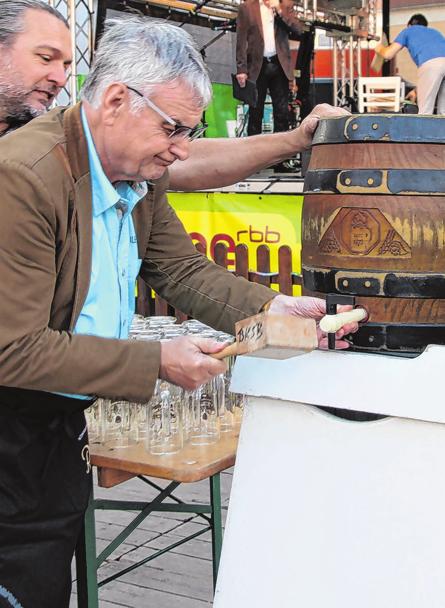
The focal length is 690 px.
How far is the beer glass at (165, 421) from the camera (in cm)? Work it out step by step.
Endpoints: (165, 381), (163, 454)
Physical span ≈ 19.9 cm
Span in the image = √((165 − 163)² + (454 − 381)²) = 73 px
Depth = focal length × physical span ÷ span in the image = 690 × 19.9 ÷ 73 = 188.1 cm
